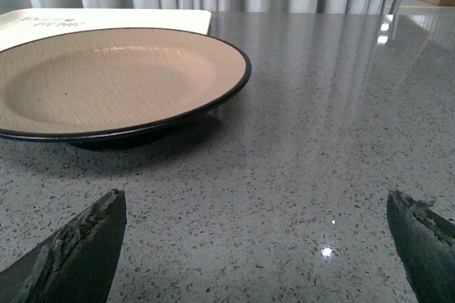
my fingertips and the plate located at (x=115, y=82), less than 50 cm apart? (Y/N)
Answer:
Y.
